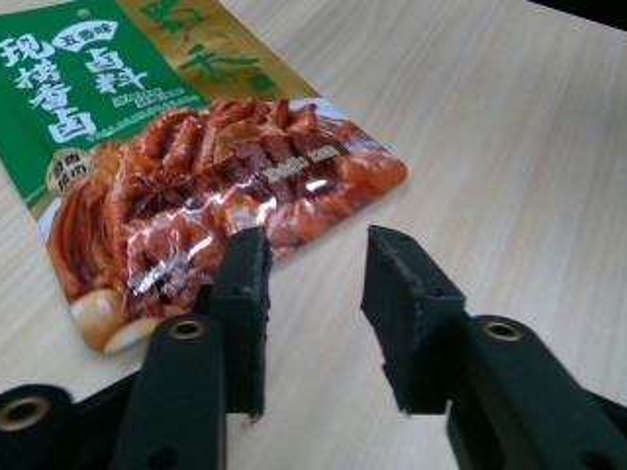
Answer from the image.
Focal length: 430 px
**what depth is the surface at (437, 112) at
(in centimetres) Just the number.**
24.6

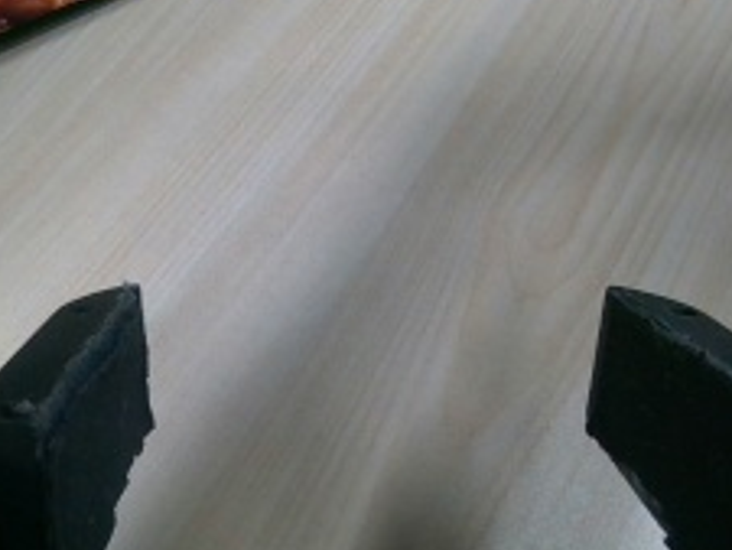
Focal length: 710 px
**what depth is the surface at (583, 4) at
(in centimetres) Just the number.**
21.5

